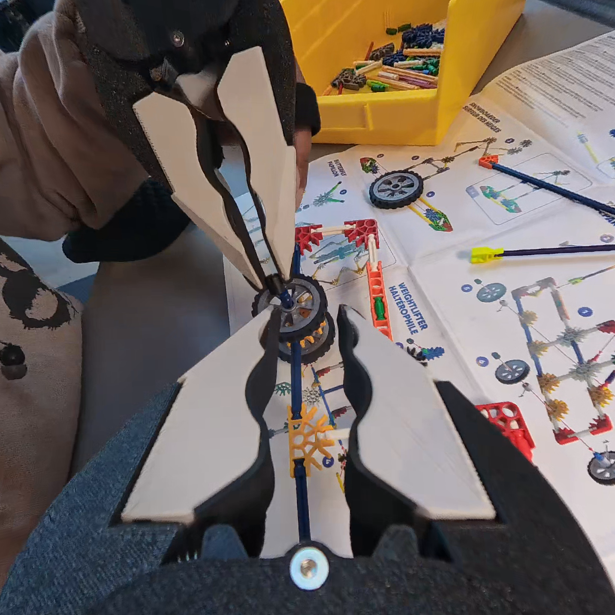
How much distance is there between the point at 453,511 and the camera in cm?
5.9

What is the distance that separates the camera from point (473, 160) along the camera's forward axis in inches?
12.09

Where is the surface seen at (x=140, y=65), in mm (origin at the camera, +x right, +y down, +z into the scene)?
(-74, -105, 169)

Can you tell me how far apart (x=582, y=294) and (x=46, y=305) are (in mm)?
391

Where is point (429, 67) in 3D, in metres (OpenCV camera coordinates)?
(0.135, -0.258, 0.413)

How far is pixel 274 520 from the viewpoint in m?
0.17

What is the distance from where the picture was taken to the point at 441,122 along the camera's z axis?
1.048 ft

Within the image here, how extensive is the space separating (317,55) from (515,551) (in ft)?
1.71

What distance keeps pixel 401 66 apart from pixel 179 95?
0.34m

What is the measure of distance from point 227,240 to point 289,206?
36 mm

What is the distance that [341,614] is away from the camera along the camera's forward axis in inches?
1.66

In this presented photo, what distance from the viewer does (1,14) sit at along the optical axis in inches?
137.88

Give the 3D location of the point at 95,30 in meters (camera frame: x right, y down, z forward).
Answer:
(-0.090, -0.116, 0.165)

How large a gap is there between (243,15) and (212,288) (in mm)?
194

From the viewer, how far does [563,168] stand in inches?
10.55

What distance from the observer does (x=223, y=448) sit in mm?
72

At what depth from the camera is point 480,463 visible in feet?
0.22

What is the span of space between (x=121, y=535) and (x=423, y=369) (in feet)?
0.26
